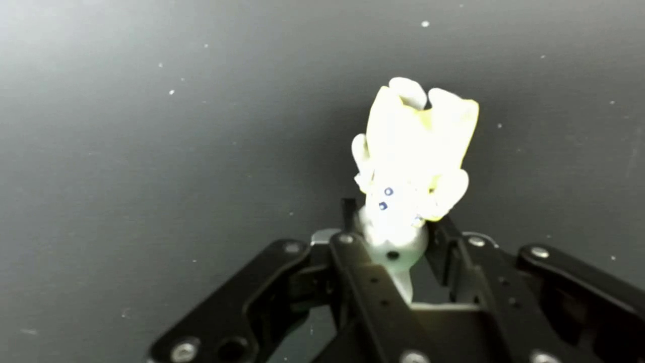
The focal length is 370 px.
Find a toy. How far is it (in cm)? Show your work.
Location: (415, 146)
Endpoints: (354, 157), (452, 207)
Size in the image = √((452 − 354)² + (207 − 157)²) = 110 px
Actual size ≈ 4.5 cm
Distance from the camera = focal length × actual size / size in the image = 370 × 4.5 / 110 = 15.1 cm
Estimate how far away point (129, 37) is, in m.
0.170
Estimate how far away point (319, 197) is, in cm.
19.7
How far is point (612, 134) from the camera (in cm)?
17.6
